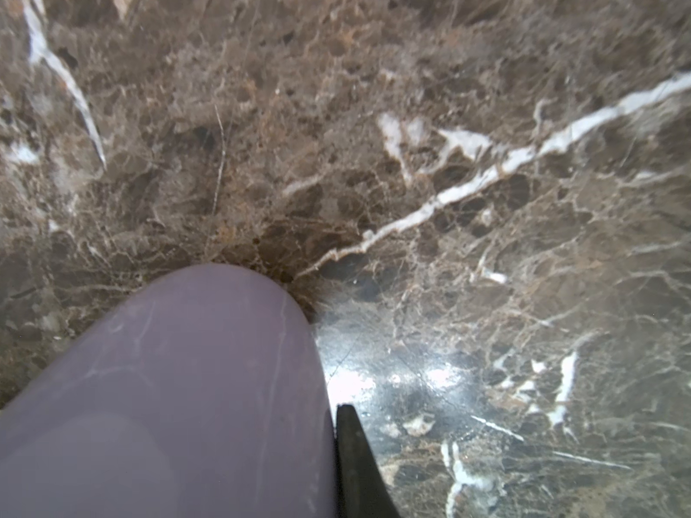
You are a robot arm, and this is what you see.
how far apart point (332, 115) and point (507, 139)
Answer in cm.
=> I get 6.8 cm.
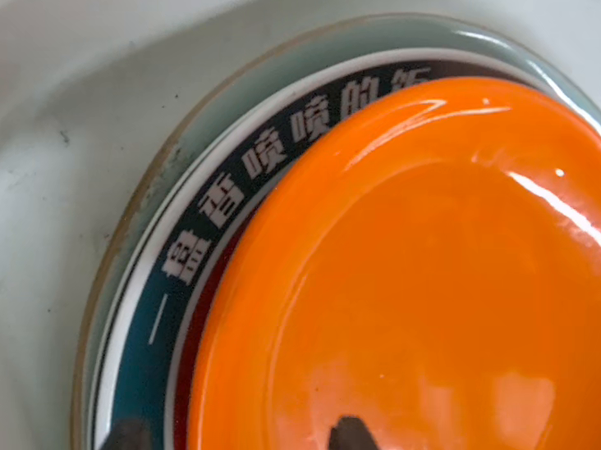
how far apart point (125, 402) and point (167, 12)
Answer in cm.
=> I get 9.9 cm.
